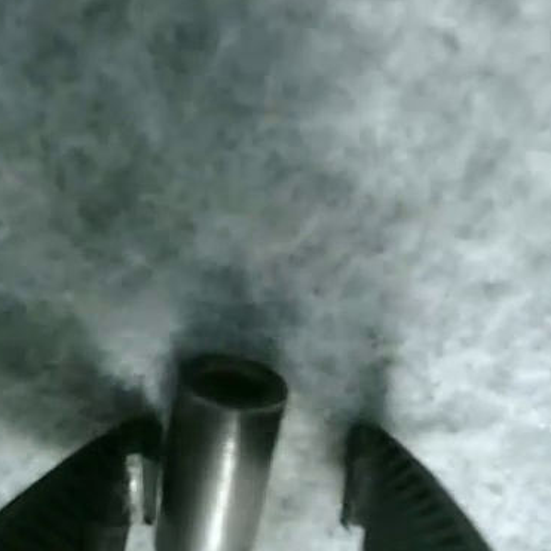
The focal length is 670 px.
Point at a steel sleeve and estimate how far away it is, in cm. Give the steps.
Pixel: (223, 462)
Endpoints: (161, 456), (267, 479)
Size in pixels = sqrt((267 - 161)^2 + (479 - 456)^2) = 108 px
Real size ≈ 1.8 cm
Distance = focal length * real size / size in pixels = 670 * 1.8 / 108 = 11.2 cm
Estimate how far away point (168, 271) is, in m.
0.100
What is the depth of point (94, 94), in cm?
8.9
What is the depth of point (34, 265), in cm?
10.1
